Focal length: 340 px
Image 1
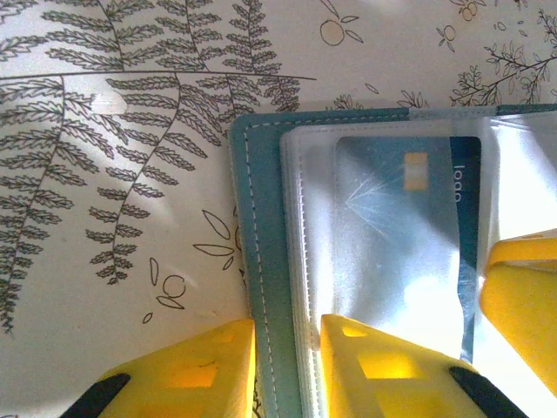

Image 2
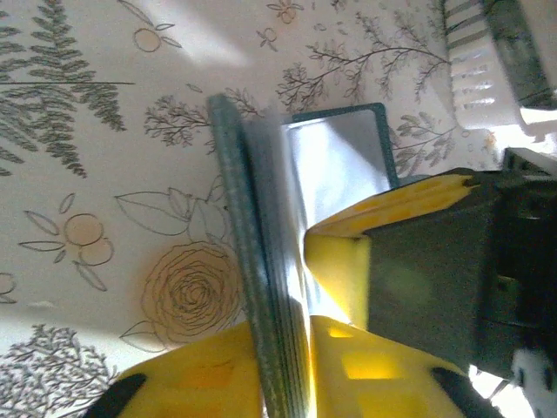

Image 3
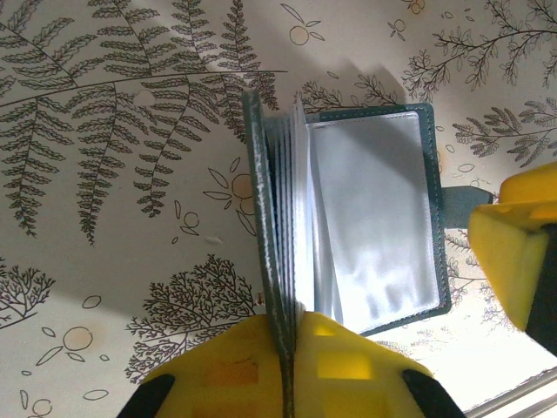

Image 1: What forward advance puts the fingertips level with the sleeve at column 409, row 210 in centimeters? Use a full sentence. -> The axial distance from the jaws to the sleeve at column 409, row 210 is 2.7 cm.
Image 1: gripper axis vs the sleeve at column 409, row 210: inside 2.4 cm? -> no
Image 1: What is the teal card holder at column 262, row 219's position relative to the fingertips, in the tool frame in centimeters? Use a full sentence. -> Relative to the gripper's fingertips, the teal card holder at column 262, row 219 is positioned 0.7 cm to the left, 2.9 cm up and 1.3 cm forward.
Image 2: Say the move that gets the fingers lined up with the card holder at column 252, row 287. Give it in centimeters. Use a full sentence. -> The in-plane displacement between the gripper axis and the card holder at column 252, row 287 amounts to 0.8 cm to the left and 2.1 cm up.
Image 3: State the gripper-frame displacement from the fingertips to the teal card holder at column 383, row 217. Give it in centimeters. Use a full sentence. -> Seen from the gripper's frame, the fingertips reach the teal card holder at column 383, row 217 by moving 4.4 cm to the right, 0.1 cm up and 6.8 cm forward.
